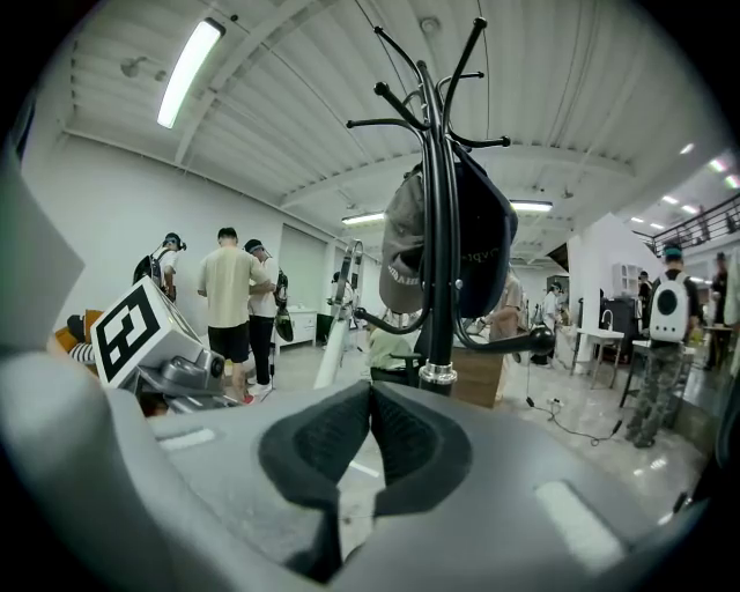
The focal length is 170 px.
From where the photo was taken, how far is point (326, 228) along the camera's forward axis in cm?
400.3

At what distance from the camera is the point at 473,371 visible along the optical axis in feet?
4.06

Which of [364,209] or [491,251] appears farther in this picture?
[364,209]

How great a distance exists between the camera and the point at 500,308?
1.56m

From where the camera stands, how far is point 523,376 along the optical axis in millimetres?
2100

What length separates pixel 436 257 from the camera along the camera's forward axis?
0.765 ft

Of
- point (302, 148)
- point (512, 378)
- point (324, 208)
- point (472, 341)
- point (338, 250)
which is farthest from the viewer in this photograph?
point (338, 250)

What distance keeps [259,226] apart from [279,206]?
1.716ft

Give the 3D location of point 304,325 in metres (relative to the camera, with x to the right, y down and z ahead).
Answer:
(-1.324, 0.609, 3.346)

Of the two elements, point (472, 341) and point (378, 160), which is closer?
point (472, 341)

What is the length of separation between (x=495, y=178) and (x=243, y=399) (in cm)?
424.8

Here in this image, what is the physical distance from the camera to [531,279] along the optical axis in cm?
393.5

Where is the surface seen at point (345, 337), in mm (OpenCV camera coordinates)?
(-29, 47, 190)

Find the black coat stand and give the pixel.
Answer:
(438, 231)

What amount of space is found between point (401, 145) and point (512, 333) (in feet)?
8.07

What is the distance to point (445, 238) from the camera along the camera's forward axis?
22.2 cm

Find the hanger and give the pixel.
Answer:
[437, 254]

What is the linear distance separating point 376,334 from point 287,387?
4.025ft

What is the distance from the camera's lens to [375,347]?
5.462ft
